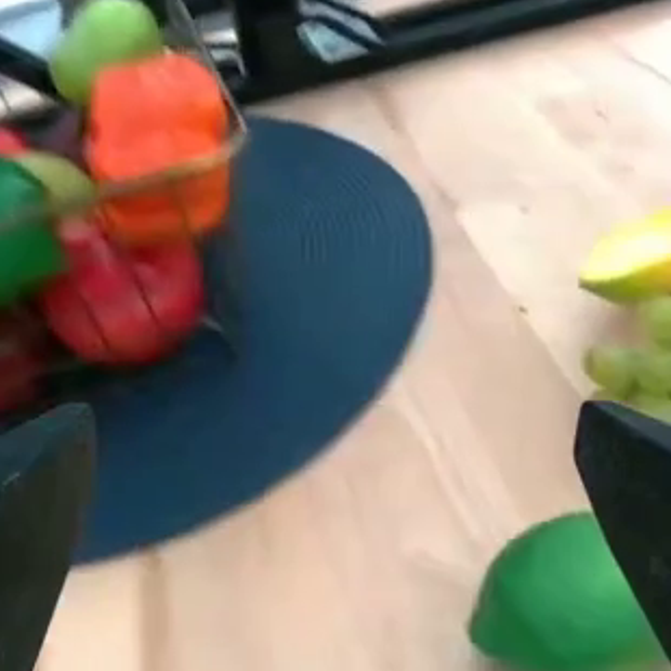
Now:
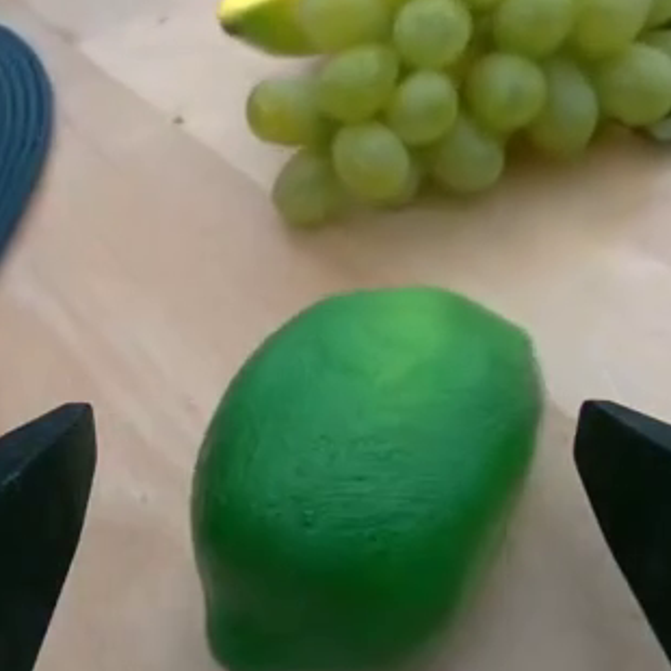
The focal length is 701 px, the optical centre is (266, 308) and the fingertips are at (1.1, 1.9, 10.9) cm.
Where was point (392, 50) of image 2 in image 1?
out of view
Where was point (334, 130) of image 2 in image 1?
[639, 391]
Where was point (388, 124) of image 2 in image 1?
out of view
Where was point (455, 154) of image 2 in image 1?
out of view
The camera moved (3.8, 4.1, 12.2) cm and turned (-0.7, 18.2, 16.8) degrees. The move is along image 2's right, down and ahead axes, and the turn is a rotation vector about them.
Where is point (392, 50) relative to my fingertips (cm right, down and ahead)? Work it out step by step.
Same point in image 1: out of view, so can't triangulate
Depth ≈ 15.8 cm
Right of the camera = (x - centre x) · depth / focal length = (392 - 266) · 15.8 / 701 = 2.8 cm
Down from the camera = (y - centre y) · depth / focal length = (50 - 308) · 15.8 / 701 = -5.8 cm
Offset = (right, down, depth) - fingertips = (2.8, -5.8, 15.8) - (1.1, 1.9, 10.9) = (1.7, -7.7, 4.9) cm
Between the fingers? no
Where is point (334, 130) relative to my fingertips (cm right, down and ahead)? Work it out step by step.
Same point in image 1: (639, 391)
Lens distortion: small
With the camera's turn undone = (639, 391) rotated by (0.7, -18.2, -16.8) degrees = (396, 305)
Shift in y = 305 - 130 = 175 px
Pixels from centre = 305 - 308 = -3 px
Depth = (focal length · move down - pixels from centre · move ahead) / shift = (701 · 4.1 - (-3) · 12.2) / 175 = (2874.1 - (-36.6)) / 175 = 2910.7 / 175 = 16.6 cm
Right of the camera = (x - centre x) · depth / focal length = (334 - 266) · 16.6 / 701 = 1.6 cm
Down from the camera = (y - centre y) · depth / focal length = (130 - 308) · 16.6 / 701 = -4.2 cm
Offset = (right, down, depth) - fingertips = (1.6, -4.2, 16.6) - (1.1, 1.9, 10.9) = (0.5, -6.1, 5.7) cm
Between the fingers? no
